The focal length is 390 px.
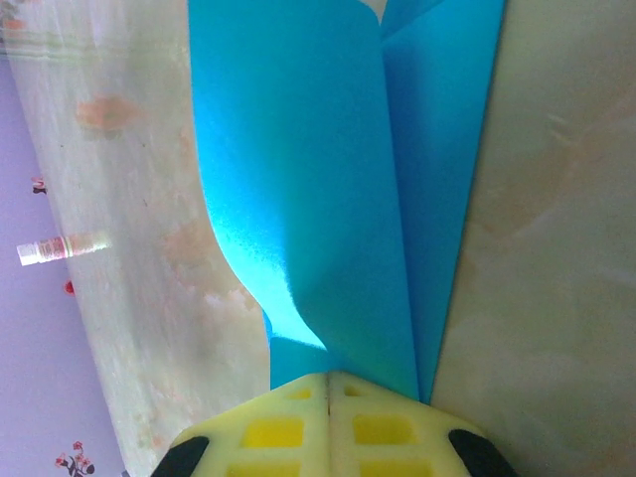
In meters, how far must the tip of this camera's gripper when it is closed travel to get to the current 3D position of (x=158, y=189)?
0.121

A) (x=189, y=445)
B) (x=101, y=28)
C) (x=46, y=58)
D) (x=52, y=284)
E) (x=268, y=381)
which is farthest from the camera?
(x=52, y=284)

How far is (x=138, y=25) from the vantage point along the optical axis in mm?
147

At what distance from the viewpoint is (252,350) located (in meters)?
0.131

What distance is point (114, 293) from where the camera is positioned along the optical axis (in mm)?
312

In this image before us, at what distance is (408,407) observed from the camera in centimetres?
7.2

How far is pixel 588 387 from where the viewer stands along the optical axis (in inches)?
2.04

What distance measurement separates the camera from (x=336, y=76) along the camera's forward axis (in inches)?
2.42

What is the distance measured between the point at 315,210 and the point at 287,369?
0.171 feet

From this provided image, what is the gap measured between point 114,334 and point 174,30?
31.7cm

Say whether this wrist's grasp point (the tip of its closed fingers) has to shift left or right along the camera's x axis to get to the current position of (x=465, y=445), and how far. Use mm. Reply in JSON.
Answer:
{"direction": "right", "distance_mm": 21}

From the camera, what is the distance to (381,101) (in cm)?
6.3

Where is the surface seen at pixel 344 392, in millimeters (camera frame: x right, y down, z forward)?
(5, 31, 79)

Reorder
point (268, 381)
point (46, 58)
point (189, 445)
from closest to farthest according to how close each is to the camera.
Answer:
point (189, 445) < point (268, 381) < point (46, 58)

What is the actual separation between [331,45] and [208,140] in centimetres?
2.8

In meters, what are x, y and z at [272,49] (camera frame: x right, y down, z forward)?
(-0.008, -0.030, 0.061)

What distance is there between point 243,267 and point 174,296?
0.390 ft

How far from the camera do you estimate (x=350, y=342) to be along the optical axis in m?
0.079

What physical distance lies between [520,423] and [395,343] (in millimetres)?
24

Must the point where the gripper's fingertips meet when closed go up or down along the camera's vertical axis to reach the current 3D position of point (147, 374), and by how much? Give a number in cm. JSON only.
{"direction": "down", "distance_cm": 6.2}

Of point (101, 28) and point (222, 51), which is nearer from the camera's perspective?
point (222, 51)

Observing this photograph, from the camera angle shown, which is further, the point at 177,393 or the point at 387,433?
the point at 177,393

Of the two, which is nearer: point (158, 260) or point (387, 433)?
point (387, 433)

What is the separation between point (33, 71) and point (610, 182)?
51.1 centimetres

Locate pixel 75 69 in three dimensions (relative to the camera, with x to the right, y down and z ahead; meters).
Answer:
(-0.157, -0.109, 0.245)

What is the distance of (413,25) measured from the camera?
5.8cm

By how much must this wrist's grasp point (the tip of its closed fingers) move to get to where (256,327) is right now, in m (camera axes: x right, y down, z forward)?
(-0.022, -0.008, 0.032)
